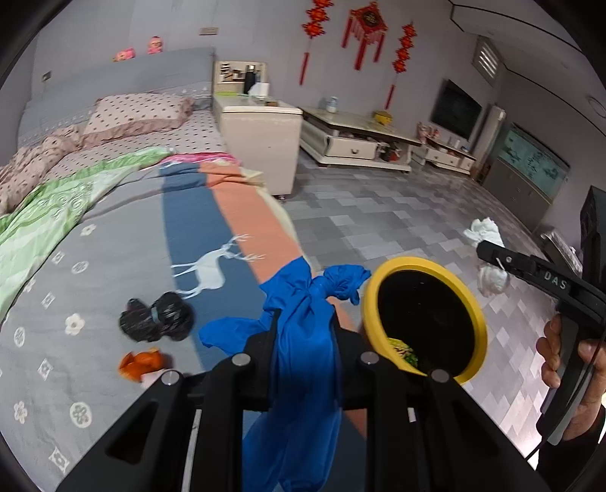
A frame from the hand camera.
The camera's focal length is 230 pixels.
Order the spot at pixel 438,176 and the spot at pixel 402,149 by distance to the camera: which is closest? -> spot at pixel 402,149
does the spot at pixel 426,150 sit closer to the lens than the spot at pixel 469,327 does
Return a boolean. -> false
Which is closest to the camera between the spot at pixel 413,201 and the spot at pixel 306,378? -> spot at pixel 306,378
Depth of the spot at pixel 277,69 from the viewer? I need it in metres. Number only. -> 1.71
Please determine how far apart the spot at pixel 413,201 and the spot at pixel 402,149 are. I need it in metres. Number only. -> 0.89
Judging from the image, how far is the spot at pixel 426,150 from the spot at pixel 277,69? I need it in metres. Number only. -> 2.44
